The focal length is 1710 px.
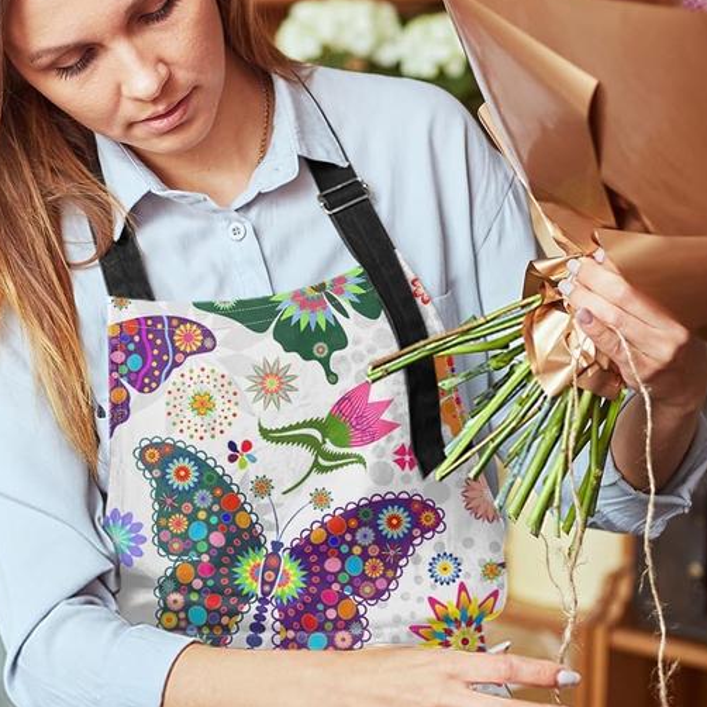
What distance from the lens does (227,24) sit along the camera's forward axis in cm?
161

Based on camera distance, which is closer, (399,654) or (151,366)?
(399,654)

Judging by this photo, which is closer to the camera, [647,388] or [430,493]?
[647,388]

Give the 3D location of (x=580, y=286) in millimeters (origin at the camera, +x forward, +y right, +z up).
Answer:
(1175, 156, 46)

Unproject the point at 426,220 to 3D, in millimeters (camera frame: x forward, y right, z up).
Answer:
(1579, 67, 123)

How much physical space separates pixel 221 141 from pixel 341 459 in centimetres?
32

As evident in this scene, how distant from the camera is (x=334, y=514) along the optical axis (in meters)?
1.54

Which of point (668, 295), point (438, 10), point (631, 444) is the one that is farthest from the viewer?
point (438, 10)

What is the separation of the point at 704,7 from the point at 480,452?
44 cm

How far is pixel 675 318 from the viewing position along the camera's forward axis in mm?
1141

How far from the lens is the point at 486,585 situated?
156 centimetres

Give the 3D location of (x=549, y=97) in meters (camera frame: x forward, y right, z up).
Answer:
(1.04, 0.12, 0.16)

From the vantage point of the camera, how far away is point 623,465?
141 cm

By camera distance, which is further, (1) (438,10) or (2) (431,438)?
(1) (438,10)

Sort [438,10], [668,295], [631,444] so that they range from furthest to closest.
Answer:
[438,10]
[631,444]
[668,295]

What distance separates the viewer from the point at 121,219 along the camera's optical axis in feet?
5.07

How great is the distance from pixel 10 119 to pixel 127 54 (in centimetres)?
22

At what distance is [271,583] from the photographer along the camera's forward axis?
1535 millimetres

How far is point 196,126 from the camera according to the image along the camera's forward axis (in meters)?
1.48

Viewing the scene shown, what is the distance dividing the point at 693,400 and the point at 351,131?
0.48 metres

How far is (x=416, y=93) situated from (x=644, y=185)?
590 millimetres

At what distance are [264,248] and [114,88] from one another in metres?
0.22

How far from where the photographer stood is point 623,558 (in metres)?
2.73
